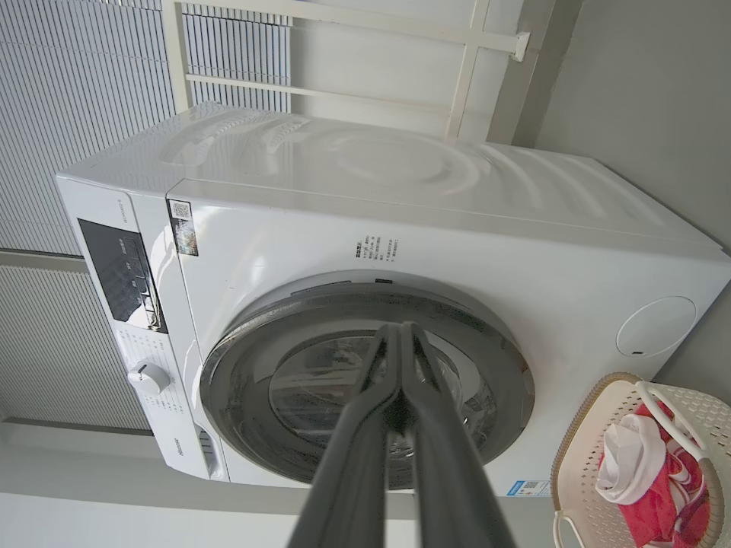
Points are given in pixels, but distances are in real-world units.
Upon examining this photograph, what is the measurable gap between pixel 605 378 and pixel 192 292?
0.567 m

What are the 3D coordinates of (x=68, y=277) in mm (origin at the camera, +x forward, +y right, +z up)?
(1556, -1210, -14)

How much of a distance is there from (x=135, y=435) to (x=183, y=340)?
6.425 feet

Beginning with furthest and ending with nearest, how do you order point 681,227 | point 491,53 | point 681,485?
point 491,53, point 681,227, point 681,485

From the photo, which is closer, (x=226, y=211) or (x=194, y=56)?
(x=226, y=211)

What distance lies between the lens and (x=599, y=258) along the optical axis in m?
0.425

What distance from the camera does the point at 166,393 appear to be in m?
0.614

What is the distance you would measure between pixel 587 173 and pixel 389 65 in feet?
2.358

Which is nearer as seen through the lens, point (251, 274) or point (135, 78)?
point (251, 274)

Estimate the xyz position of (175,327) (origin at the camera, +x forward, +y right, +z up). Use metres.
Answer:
(0.528, -0.262, -0.074)

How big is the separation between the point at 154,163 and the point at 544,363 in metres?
0.595

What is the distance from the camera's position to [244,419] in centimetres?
57.3

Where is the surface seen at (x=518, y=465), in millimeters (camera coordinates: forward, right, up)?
(681, 286, -358)

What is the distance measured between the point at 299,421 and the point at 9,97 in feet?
4.666

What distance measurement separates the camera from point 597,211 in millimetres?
509

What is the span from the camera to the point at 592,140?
775mm

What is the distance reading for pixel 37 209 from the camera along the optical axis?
1417 millimetres

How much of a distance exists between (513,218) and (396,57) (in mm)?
867

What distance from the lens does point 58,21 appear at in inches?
42.53

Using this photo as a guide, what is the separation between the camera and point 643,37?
0.635 m

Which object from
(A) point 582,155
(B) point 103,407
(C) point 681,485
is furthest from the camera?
(B) point 103,407

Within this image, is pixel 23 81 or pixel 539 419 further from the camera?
pixel 23 81

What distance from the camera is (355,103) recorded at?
1.178m
